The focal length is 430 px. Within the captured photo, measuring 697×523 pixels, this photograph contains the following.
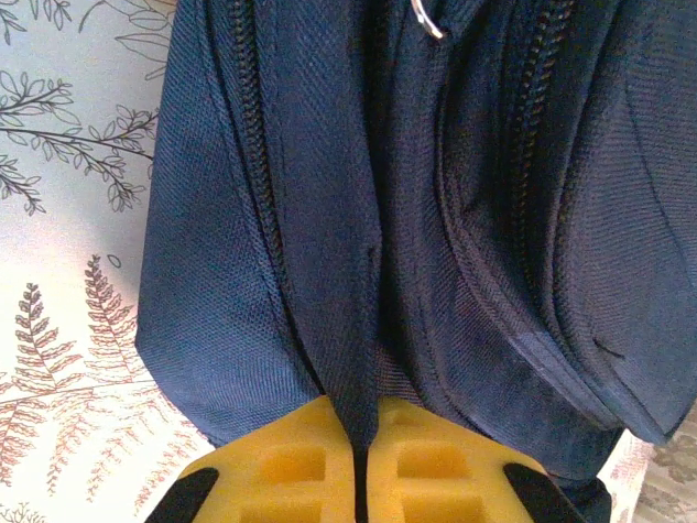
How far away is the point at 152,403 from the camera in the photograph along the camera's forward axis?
0.497 feet

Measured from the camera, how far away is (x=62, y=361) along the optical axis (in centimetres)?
13.2

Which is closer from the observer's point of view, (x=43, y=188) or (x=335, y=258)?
(x=335, y=258)

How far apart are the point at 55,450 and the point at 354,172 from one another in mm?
134

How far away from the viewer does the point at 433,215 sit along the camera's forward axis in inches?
3.69

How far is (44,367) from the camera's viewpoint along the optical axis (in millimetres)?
130

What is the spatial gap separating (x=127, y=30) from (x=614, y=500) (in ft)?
2.19

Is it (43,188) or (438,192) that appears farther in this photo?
(43,188)

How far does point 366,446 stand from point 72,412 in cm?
11.4

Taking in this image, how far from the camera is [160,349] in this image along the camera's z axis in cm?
11.1

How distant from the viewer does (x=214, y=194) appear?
0.09 metres

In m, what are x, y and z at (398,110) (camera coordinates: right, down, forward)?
(0.009, -0.028, 0.080)

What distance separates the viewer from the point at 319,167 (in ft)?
0.25

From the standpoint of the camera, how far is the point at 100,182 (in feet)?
0.43

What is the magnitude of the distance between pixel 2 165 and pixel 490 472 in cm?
13.9

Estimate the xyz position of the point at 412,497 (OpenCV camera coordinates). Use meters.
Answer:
(0.009, 0.032, 0.058)

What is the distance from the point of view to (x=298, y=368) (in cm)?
10.3

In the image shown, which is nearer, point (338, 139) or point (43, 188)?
point (338, 139)

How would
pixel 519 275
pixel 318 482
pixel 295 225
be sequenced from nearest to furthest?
pixel 318 482, pixel 295 225, pixel 519 275

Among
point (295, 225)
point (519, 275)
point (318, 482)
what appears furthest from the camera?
point (519, 275)

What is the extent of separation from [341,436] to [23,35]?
0.432 feet

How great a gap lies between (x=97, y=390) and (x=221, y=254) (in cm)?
8.2

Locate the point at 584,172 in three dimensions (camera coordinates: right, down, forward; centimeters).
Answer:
(5.0, -1.9, 9.0)
